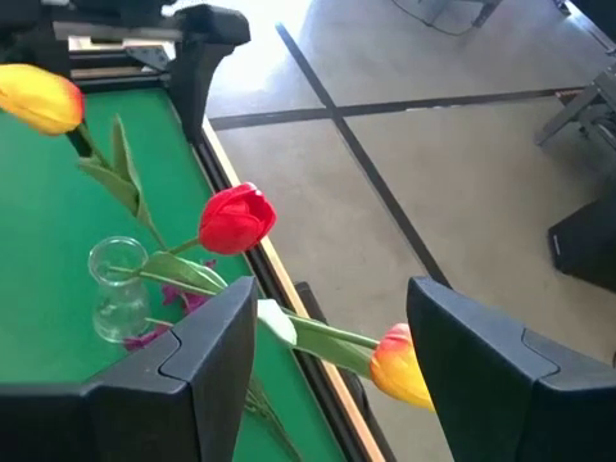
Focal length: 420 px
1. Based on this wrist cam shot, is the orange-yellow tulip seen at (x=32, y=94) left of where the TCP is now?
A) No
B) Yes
B)
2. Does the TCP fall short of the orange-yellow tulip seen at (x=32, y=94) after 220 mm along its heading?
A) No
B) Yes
A)
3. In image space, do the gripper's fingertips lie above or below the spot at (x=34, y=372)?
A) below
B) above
B)
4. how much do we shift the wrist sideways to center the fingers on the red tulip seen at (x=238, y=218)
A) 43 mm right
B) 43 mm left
B)
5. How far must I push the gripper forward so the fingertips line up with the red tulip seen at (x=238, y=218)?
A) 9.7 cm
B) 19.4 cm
A)
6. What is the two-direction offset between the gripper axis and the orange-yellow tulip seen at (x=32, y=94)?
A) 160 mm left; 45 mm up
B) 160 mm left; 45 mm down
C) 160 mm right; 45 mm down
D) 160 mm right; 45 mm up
A)
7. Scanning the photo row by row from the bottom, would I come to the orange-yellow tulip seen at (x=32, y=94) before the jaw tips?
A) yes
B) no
B)
